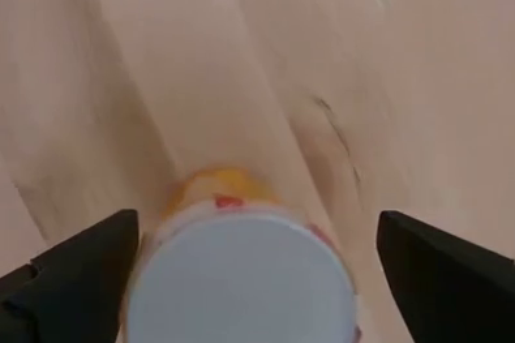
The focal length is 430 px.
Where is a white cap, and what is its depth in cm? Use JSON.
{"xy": [240, 307], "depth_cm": 8.8}
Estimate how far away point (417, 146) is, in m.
0.153
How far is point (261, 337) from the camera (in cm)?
8.8
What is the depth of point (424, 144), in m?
0.153
